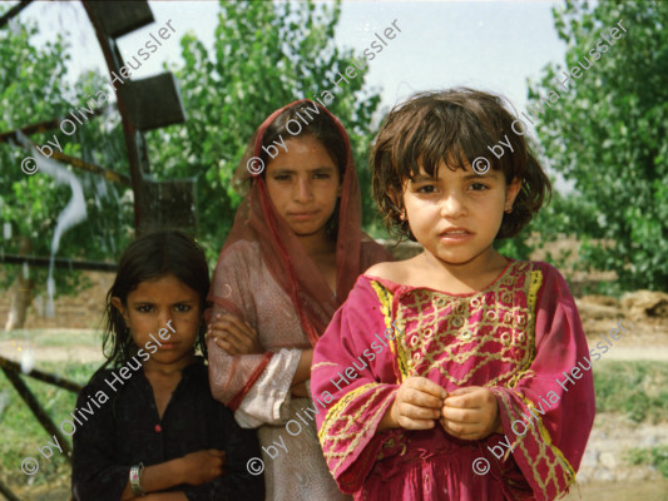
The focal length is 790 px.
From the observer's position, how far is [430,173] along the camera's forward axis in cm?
162

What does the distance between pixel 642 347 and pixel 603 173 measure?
2.22 metres

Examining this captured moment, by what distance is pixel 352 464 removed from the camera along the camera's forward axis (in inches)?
63.5

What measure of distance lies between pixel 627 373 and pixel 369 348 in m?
6.05

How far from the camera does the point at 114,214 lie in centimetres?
806

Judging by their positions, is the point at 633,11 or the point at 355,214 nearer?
the point at 355,214

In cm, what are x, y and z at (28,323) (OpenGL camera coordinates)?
(-498, -119, -1281)

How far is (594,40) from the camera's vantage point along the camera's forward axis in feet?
30.0

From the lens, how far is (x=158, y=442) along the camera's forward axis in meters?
2.15

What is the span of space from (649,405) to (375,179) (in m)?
5.45

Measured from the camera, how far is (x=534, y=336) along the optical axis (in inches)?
64.5

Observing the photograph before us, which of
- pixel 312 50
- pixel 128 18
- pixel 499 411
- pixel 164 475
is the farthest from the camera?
pixel 312 50

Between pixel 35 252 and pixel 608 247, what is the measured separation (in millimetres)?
7166

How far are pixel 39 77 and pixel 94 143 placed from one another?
4.31 feet

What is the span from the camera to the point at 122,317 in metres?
2.50

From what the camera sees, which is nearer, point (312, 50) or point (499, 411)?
point (499, 411)

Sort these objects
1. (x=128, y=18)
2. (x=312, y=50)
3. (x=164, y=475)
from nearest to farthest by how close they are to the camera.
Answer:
1. (x=164, y=475)
2. (x=128, y=18)
3. (x=312, y=50)

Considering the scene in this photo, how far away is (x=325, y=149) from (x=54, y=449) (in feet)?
13.4

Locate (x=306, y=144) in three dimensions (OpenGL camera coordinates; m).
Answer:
(-0.08, 0.30, -2.25)

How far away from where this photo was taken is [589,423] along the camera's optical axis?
5.23 ft

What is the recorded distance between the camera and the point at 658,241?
9078 mm

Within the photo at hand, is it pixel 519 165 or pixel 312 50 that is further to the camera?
pixel 312 50

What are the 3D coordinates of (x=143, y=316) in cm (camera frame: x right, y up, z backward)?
(-55, -19, -226)
